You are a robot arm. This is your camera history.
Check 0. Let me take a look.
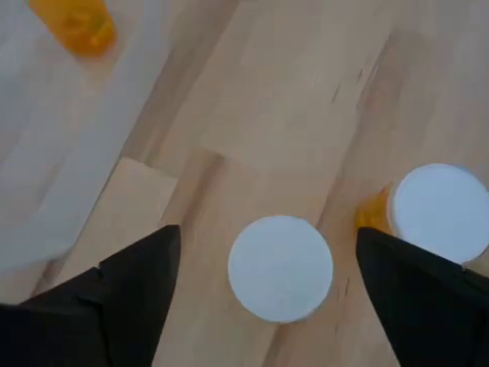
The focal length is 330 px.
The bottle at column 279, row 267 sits 142 mm from the camera.
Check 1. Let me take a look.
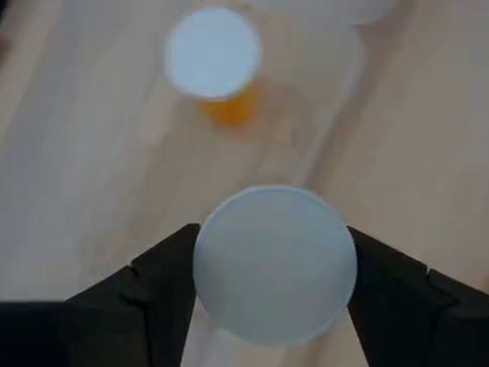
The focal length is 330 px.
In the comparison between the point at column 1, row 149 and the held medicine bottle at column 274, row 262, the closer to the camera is the held medicine bottle at column 274, row 262.
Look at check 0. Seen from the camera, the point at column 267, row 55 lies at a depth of 232 mm.
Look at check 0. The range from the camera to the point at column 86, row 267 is 204 mm.
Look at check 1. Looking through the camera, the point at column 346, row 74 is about 215 mm away.
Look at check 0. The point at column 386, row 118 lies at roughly 224 mm from the camera.
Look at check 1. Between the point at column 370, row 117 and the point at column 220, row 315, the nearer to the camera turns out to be the point at column 220, row 315.
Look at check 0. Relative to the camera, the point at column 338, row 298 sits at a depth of 202 mm.
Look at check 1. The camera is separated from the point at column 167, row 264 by 76 mm.
